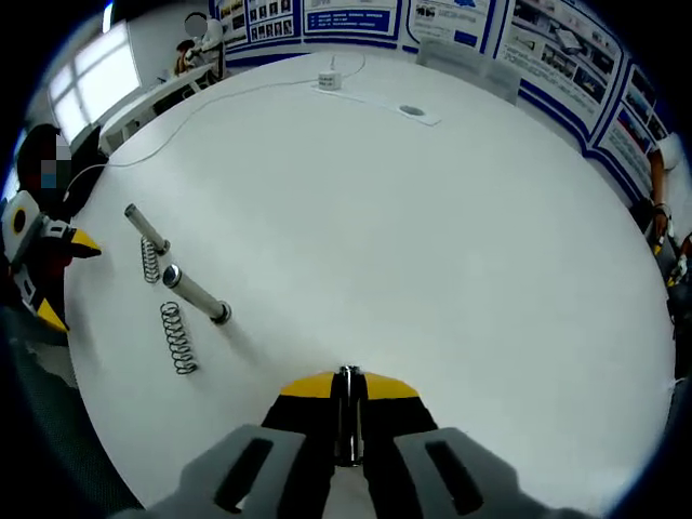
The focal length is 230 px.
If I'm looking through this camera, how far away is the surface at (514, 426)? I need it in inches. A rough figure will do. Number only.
4

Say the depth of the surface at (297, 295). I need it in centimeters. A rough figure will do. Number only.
15

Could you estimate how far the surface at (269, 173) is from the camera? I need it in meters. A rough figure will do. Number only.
0.21

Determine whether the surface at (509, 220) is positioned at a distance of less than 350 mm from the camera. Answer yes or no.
Yes

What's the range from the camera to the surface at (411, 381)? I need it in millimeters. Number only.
122

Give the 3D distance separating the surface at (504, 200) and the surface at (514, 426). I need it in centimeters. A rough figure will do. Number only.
22

